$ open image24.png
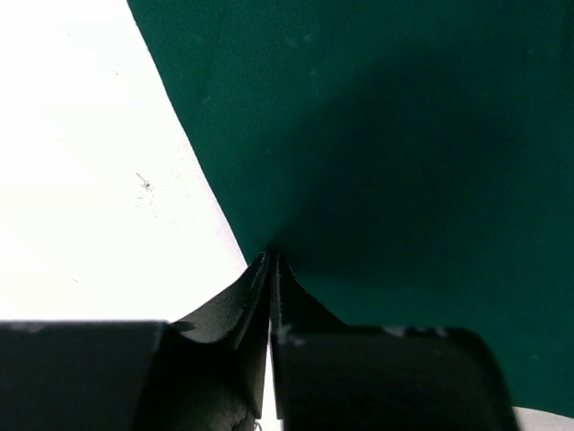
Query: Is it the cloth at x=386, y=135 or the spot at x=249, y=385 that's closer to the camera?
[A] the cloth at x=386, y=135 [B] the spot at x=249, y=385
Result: B
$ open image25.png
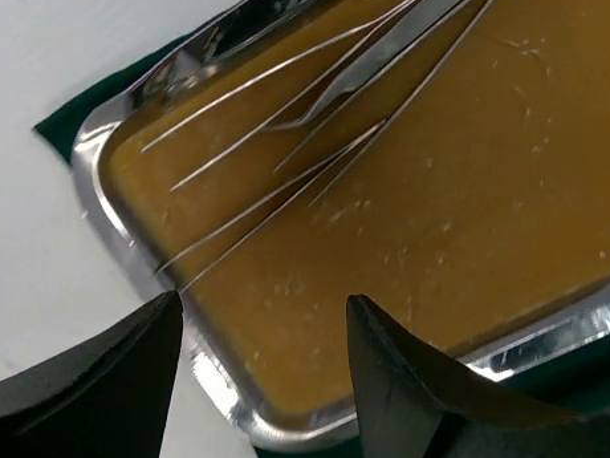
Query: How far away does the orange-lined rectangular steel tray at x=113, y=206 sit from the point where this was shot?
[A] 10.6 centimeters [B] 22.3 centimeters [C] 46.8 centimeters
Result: B
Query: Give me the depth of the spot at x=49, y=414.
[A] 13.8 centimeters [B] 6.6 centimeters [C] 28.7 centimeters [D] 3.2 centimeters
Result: B
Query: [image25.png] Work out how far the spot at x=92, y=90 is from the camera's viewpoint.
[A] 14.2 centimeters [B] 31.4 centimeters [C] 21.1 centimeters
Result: C
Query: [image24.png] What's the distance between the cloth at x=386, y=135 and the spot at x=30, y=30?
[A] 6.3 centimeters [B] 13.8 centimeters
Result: B
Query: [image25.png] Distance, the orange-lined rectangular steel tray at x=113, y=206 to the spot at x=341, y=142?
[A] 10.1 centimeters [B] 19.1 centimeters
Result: A
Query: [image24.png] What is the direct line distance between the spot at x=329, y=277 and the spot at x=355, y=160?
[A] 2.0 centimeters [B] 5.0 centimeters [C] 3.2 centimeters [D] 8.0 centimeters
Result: B
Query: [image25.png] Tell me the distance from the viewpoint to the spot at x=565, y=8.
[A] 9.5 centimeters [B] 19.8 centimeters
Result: B
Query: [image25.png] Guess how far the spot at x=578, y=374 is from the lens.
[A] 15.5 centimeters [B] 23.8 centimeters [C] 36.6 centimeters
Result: B
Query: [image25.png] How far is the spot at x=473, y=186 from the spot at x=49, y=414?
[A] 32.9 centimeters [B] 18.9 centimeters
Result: B
